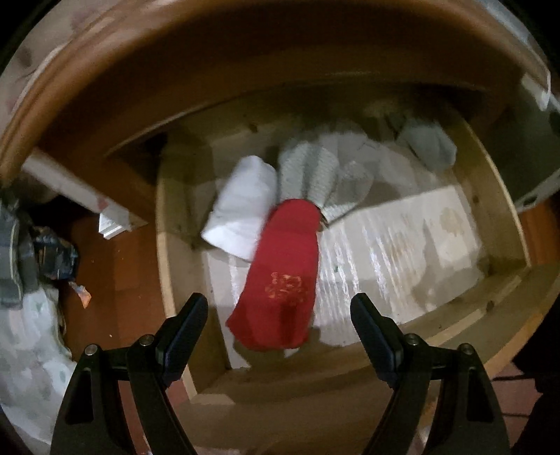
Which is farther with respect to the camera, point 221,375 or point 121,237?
point 121,237

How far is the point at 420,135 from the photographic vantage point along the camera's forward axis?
19.5cm

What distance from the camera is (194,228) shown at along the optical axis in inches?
8.75

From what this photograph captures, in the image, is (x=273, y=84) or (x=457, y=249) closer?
(x=273, y=84)

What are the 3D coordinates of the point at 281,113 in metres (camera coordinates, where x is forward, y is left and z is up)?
(0.243, -0.002, 0.159)

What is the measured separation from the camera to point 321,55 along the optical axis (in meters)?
0.083

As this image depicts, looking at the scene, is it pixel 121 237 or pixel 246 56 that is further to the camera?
pixel 121 237

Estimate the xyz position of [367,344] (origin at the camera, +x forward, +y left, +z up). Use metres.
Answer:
(0.083, -0.040, -0.048)

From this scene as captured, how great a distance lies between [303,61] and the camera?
8.7 cm

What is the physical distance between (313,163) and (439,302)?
0.200 meters

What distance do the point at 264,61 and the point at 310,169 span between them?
11.6 cm

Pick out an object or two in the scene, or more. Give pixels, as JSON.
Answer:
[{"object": "drawer", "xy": [507, 223]}]

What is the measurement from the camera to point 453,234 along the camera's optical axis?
0.643ft

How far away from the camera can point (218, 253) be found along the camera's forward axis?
0.221 meters

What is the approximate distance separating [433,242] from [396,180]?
8.4cm

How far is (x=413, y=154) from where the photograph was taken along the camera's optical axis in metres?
0.229

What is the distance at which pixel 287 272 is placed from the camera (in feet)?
0.532

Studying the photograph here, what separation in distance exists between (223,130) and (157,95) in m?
0.173
